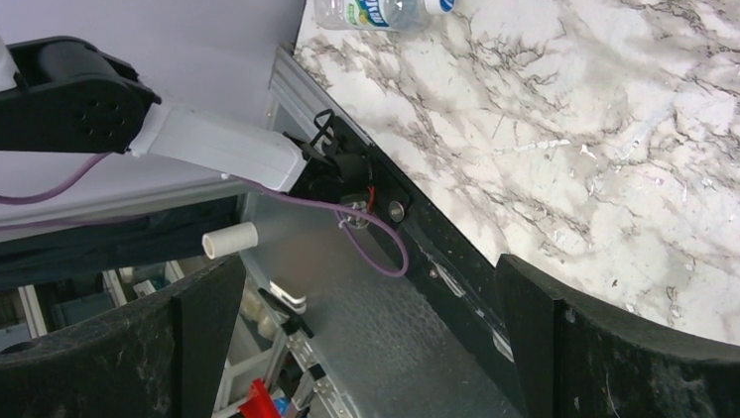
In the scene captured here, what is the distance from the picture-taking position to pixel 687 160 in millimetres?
336

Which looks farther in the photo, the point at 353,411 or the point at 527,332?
the point at 353,411

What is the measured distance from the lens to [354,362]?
79.7 centimetres

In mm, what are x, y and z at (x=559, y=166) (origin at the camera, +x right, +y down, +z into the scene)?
(189, -42, 419)

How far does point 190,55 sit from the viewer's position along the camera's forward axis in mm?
686

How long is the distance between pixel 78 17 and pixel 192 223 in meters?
0.489

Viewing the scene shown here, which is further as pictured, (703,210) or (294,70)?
(294,70)

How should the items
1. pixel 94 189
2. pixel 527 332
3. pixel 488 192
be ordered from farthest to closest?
pixel 94 189, pixel 488 192, pixel 527 332

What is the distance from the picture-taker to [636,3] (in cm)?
34.0

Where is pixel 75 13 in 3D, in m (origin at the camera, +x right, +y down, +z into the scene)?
(-0.377, -0.251, 0.560)

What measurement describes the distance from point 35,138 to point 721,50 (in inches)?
20.09

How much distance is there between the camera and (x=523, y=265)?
126mm

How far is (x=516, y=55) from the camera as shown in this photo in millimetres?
430

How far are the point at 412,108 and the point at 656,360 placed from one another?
0.515m

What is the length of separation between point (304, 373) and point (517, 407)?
0.514 metres

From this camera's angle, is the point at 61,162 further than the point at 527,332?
Yes

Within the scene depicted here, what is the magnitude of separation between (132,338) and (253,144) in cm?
40.0

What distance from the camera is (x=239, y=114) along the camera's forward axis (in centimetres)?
81.6

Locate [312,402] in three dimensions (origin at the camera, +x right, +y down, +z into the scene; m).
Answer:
(-0.128, 0.440, 0.980)

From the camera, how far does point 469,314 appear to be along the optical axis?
0.552 metres

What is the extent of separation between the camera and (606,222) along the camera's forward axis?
39.6 centimetres

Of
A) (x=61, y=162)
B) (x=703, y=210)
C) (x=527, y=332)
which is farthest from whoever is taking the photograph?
(x=61, y=162)

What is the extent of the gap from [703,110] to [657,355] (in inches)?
13.86
